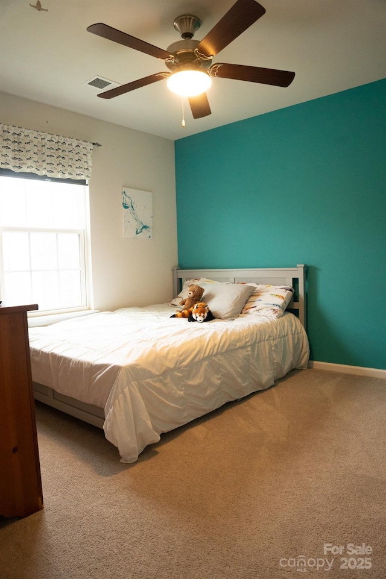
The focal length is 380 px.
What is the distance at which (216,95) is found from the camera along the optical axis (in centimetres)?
343

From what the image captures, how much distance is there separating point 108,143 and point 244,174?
4.91ft

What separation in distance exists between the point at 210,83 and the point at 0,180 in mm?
2051

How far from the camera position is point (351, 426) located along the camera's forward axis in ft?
8.18

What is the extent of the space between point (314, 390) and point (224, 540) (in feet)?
6.14

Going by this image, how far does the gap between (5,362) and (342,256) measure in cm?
297

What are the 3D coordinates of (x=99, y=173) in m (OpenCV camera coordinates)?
(-0.97, -1.21, 3.98)

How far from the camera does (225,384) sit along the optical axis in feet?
9.09

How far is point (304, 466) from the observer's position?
6.71ft

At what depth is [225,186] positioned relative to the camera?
4.35m

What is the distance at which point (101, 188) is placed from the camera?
3990 millimetres

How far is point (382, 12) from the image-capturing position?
7.50 ft

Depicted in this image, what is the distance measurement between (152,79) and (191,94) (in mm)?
258

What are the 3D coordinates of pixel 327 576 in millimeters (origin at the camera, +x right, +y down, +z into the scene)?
(475, 1011, 1347)

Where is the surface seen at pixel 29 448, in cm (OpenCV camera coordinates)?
(-74, 72, 172)

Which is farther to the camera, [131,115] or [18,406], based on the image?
[131,115]

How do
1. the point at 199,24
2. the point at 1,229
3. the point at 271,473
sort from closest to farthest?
the point at 271,473 → the point at 199,24 → the point at 1,229

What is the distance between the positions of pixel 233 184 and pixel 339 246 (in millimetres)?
1401

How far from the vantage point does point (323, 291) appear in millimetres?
3695

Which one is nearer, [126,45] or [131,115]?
[126,45]

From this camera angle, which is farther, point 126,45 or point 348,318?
point 348,318

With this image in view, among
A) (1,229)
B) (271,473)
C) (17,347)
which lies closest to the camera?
(17,347)

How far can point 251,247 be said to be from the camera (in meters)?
4.19
